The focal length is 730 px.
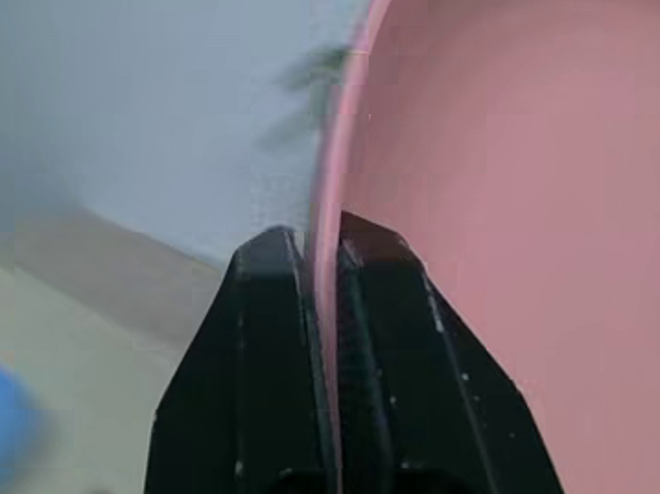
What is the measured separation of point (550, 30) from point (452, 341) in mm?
90

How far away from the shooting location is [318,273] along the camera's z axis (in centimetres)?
7.9

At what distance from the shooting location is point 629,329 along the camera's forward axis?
0.148 m

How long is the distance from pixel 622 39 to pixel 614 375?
0.067m

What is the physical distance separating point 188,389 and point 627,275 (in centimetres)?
10.9

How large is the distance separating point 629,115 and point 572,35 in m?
0.022

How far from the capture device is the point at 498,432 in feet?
0.217

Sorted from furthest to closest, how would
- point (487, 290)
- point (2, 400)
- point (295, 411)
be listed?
point (2, 400) → point (487, 290) → point (295, 411)

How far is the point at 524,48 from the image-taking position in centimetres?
13.7

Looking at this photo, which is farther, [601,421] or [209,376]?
[601,421]

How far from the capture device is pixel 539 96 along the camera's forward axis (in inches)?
5.50

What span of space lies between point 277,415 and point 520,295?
0.081 m

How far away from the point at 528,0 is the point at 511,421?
0.093 meters

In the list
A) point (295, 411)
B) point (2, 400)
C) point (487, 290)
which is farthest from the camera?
point (2, 400)

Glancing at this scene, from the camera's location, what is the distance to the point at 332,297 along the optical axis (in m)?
0.078

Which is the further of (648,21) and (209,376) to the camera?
(648,21)

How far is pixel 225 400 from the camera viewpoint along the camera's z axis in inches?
2.57

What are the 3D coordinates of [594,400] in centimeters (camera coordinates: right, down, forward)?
(4.8, 2.8, 14.1)

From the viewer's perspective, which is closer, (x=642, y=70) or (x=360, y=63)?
(x=360, y=63)

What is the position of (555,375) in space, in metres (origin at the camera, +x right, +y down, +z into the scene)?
(0.040, 0.023, 0.137)

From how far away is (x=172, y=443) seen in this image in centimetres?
6.3

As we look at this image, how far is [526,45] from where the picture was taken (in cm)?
13.7

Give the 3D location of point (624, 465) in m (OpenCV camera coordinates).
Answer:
(0.054, 0.040, 0.143)
